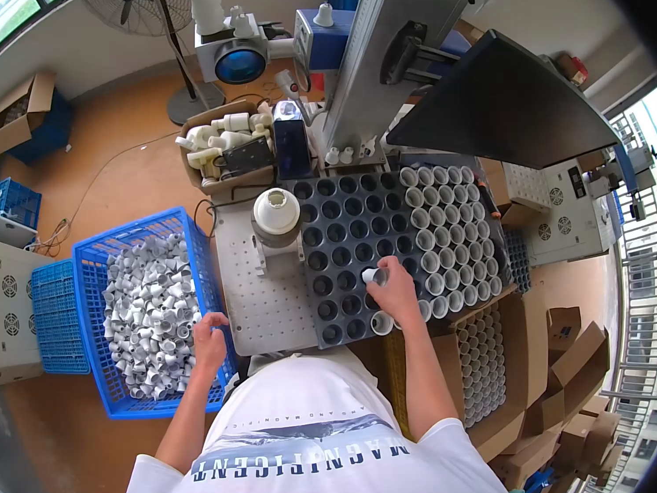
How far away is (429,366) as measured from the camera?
0.410 m

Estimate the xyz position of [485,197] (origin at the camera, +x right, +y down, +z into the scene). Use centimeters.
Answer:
(53.3, -16.6, 78.8)

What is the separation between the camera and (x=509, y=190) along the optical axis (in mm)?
1391

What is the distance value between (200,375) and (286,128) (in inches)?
28.39

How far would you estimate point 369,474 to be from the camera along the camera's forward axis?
18.4cm

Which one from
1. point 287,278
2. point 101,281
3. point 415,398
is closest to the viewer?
point 415,398

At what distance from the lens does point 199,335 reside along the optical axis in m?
0.406

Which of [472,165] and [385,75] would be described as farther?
[472,165]

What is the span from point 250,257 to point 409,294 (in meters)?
0.359

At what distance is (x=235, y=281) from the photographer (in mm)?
589

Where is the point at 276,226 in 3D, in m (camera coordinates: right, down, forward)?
(-0.070, -0.027, 0.362)

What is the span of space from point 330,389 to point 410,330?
0.607 ft

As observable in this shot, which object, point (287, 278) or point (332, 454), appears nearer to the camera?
point (332, 454)

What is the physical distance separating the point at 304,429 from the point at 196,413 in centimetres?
22.7

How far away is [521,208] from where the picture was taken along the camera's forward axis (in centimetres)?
149.8

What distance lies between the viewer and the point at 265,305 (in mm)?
594

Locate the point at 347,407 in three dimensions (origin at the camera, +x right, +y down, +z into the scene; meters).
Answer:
(0.029, 0.195, 0.288)

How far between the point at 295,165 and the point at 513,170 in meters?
1.428

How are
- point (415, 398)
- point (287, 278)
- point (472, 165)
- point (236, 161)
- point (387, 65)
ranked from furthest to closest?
point (472, 165) > point (287, 278) > point (236, 161) > point (415, 398) > point (387, 65)

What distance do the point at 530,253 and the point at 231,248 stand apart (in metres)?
2.095

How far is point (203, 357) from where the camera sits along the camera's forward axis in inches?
15.68

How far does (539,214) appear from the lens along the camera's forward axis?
1.525 metres

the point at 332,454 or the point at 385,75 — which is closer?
the point at 332,454
